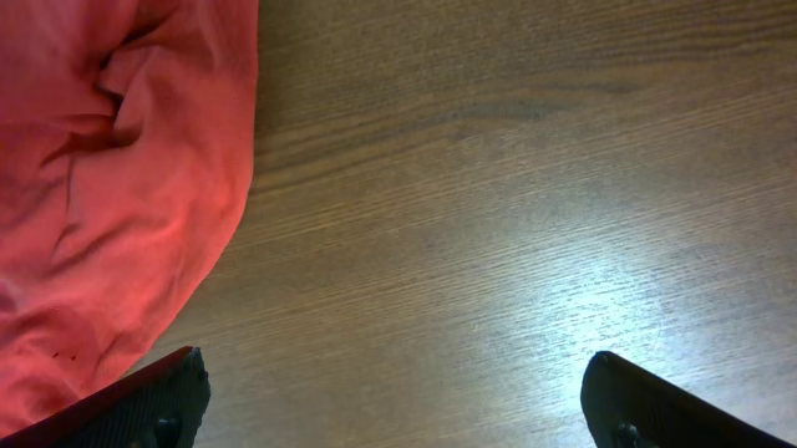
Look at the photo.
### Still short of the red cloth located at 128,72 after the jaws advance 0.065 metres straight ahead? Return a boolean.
true

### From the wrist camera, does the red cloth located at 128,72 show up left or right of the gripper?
left

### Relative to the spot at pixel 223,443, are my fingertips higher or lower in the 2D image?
higher

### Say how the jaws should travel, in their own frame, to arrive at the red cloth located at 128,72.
0.136 metres to the left, 0.056 metres up and 0.144 metres forward

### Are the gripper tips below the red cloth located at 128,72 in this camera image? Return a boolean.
true

